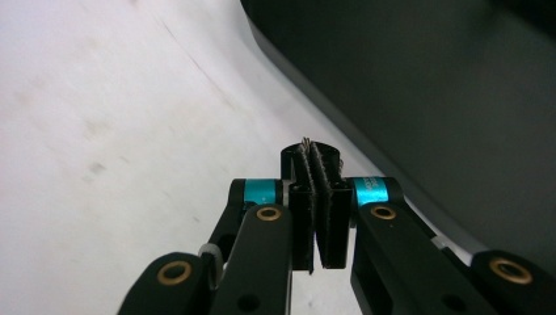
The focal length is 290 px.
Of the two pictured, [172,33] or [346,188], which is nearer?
[346,188]

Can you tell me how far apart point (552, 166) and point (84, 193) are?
0.938 ft

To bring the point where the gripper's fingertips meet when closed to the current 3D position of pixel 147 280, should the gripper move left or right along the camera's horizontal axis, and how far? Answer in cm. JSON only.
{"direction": "left", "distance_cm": 3.3}

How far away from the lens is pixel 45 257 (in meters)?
0.18

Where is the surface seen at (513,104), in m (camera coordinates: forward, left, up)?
(0.167, -0.140, 0.031)

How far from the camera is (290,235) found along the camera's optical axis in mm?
63

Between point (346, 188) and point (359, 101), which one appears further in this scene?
point (359, 101)

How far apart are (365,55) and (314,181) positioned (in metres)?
0.13

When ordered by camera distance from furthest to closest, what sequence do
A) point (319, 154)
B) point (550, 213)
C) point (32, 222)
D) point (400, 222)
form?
point (32, 222)
point (550, 213)
point (319, 154)
point (400, 222)

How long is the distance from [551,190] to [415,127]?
0.08 metres

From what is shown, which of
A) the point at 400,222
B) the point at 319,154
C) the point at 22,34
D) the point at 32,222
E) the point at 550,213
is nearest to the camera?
the point at 400,222

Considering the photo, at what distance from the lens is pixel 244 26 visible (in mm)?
208

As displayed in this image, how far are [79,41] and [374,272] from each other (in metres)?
0.27

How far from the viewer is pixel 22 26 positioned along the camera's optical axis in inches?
9.51

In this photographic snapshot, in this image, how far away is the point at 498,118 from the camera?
16.7 centimetres

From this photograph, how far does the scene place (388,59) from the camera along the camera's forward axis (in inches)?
7.30

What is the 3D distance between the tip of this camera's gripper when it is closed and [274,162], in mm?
68

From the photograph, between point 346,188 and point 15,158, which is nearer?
point 346,188

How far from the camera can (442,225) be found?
0.479 feet

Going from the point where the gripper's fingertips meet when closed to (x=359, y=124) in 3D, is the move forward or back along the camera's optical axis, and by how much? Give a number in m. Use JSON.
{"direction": "forward", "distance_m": 0.065}

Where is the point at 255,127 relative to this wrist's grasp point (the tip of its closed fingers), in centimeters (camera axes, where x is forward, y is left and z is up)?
(7.5, 2.4, 2.6)

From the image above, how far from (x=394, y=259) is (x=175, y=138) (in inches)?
6.66

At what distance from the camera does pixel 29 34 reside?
0.24m

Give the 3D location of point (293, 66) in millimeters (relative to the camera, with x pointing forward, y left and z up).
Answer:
(164, -9, 52)

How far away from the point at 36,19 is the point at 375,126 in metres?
0.29

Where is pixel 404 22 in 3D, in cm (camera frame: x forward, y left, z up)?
(19.1, -8.5, 9.0)

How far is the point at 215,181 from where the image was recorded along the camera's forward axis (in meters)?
0.18
